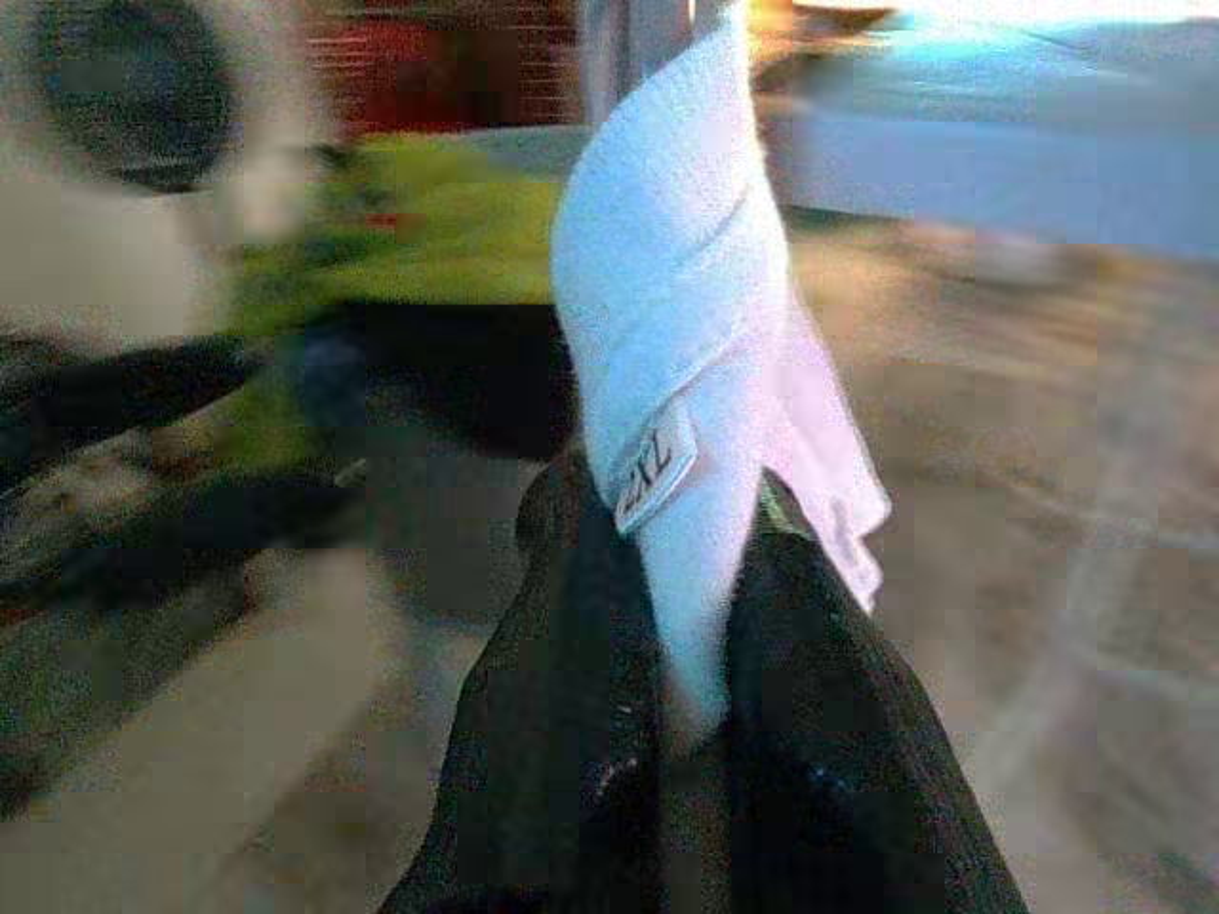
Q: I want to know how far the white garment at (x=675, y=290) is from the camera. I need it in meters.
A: ~0.068 meters
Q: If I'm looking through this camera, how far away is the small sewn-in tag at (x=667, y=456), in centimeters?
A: ~6.7 centimeters
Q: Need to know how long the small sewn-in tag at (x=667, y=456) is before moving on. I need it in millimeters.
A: ~12 millimeters
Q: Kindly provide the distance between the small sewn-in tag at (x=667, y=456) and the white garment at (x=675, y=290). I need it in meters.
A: ~0.015 meters
